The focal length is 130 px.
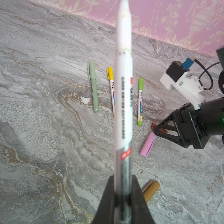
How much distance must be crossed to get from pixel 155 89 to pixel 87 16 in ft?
1.15

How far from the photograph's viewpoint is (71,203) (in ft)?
0.66

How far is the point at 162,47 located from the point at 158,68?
0.14 metres

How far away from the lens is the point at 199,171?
0.28m

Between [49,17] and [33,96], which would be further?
[49,17]

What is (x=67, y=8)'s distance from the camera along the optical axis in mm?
448

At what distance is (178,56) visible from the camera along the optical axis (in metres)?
0.50

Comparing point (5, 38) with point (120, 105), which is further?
point (5, 38)

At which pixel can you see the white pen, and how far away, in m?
(123, 87), 0.067 m

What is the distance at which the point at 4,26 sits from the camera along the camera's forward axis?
1.076 ft

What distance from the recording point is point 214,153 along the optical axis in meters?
0.32

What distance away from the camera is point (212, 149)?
0.32 meters

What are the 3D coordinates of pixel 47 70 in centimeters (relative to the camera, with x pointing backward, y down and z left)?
(-30.1, -8.8, 14.5)

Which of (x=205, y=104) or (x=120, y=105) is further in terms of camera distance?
(x=205, y=104)

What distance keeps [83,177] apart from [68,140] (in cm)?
6.6

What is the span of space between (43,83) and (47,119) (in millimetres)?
82

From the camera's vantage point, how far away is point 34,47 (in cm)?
32.3

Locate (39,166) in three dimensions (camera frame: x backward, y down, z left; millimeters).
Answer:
(-214, 81, 114)
